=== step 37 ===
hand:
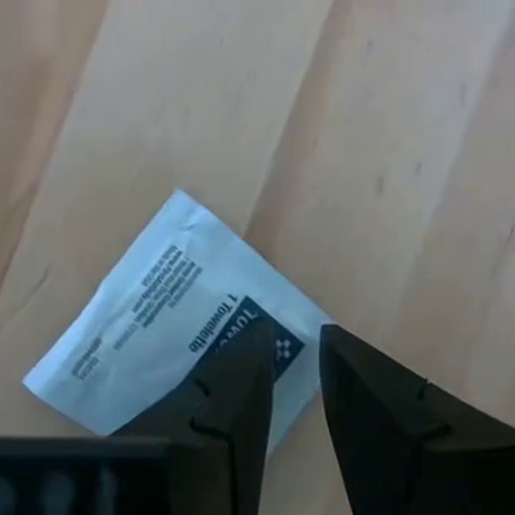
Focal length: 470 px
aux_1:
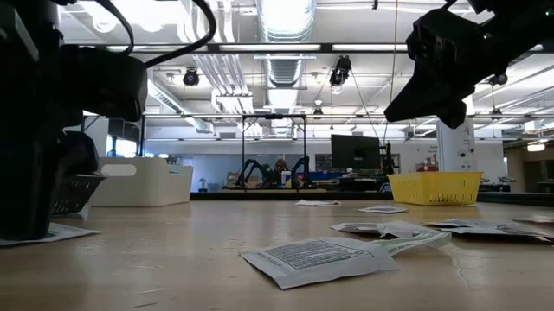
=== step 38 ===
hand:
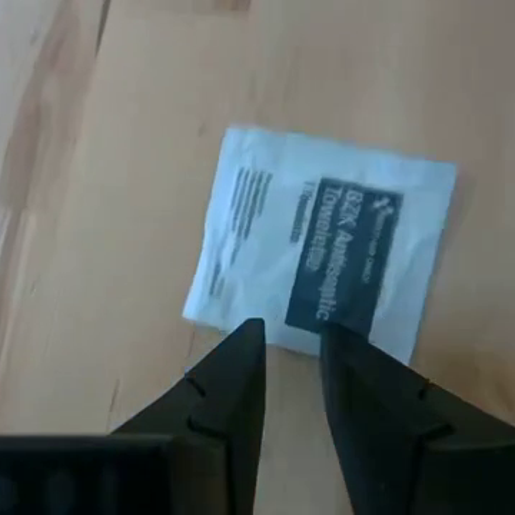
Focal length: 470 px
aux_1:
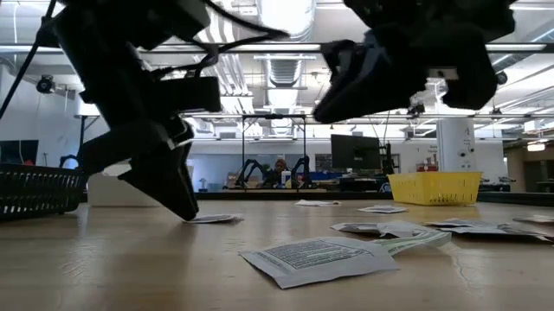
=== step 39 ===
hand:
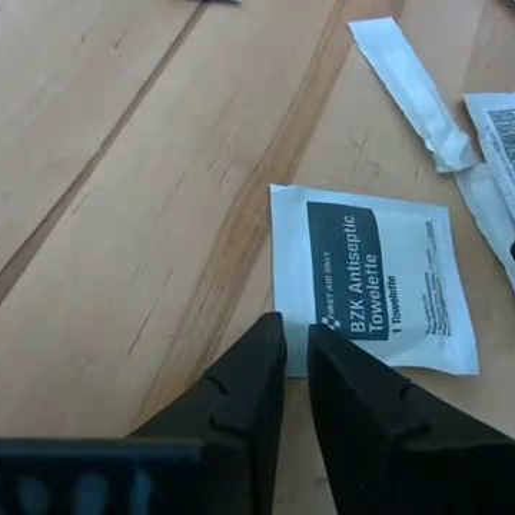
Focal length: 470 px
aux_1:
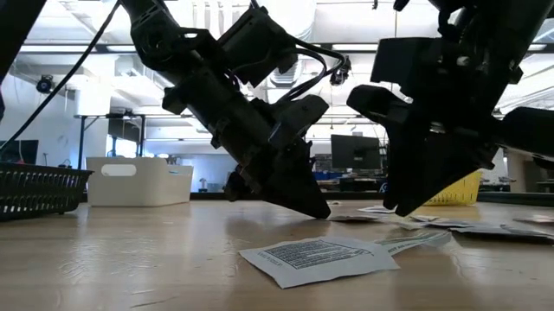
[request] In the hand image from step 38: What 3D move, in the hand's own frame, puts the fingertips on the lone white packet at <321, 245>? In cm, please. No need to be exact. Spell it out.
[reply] One centimetre to the right, two centimetres up, one centimetre forward
